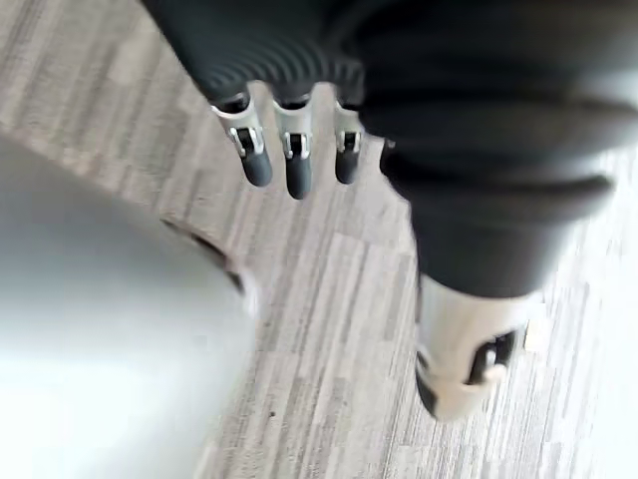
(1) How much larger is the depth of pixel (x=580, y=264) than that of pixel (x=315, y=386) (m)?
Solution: about 0.496 m
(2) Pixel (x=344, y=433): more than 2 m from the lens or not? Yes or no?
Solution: no
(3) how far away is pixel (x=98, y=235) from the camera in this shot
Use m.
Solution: about 0.099 m
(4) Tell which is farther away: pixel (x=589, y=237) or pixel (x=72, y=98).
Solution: pixel (x=589, y=237)
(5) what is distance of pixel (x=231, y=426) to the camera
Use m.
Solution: about 0.566 m
